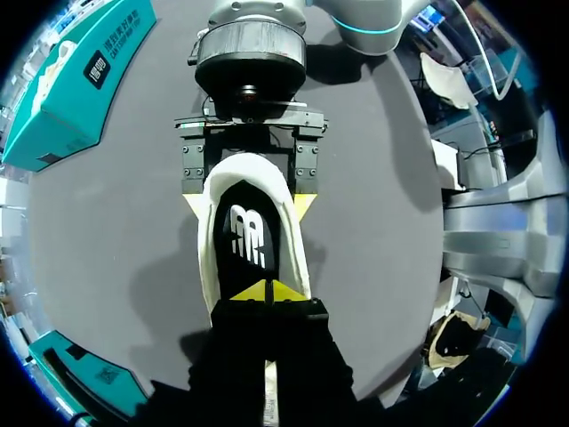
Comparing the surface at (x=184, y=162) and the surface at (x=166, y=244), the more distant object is the surface at (x=166, y=244).
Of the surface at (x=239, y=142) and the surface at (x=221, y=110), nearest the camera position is the surface at (x=221, y=110).
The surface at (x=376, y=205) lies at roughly twenty-four centimetres from the camera.
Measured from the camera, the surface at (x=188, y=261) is twenty centimetres away.
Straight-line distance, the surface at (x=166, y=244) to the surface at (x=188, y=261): three centimetres.
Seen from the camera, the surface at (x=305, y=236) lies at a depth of twenty-two centimetres.
